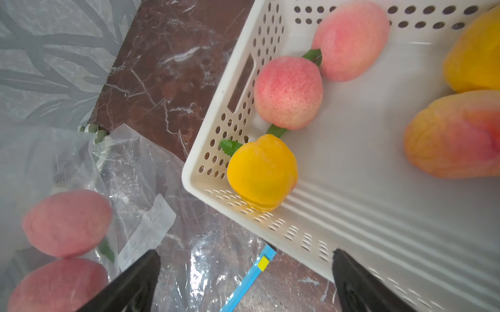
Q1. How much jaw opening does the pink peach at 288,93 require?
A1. 7 cm

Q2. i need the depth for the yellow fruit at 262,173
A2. 16 cm

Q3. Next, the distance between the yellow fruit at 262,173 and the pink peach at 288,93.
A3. 8 cm

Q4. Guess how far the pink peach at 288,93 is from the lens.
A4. 17 cm

